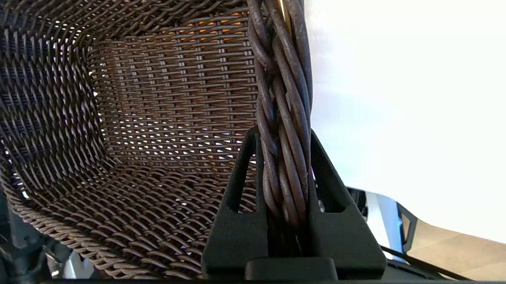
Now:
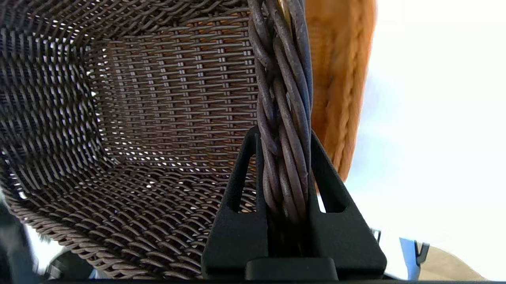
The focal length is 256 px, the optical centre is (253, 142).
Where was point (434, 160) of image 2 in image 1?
[387, 122]
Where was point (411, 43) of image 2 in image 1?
[364, 15]
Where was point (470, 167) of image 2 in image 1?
[418, 127]
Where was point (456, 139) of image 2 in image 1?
[405, 101]
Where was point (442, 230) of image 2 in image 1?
[396, 187]
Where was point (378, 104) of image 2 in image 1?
[338, 72]
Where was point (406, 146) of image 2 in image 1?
[364, 110]
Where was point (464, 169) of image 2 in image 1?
[413, 128]
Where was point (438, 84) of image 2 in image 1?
[388, 51]
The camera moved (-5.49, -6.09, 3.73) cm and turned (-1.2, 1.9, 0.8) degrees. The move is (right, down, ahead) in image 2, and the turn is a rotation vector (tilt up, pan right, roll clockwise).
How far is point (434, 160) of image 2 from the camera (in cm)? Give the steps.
Same point in image 1: (387, 122)
Lens distortion: small
With the camera's turn undone = (387, 122) rotated by (1.2, -1.9, -0.8) degrees = (376, 115)
Parallax in x = 376 - 434 = -58 px
Pixels from centre = 376 - 253 = 123 px
Depth = (focal length * move right - pixels from centre * move ahead) / parallax = (256 * (-5.49) - 123 * 3.73) / (-58) = (-1405.44 - 458.79) / (-58) = -1864.23 / (-58) = 32.1 cm
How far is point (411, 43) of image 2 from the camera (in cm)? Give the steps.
Same point in image 1: (364, 15)
Lens distortion: small
With the camera's turn undone = (364, 15) rotated by (1.2, -1.9, -0.8) degrees = (353, 9)
Parallax in x = 353 - 411 = -58 px
Pixels from centre = 353 - 253 = 100 px
Depth = (focal length * move right - pixels from centre * move ahead) / parallax = (256 * (-5.49) - 100 * 3.73) / (-58) = (-1405.44 - 373) / (-58) = -1778.44 / (-58) = 30.7 cm
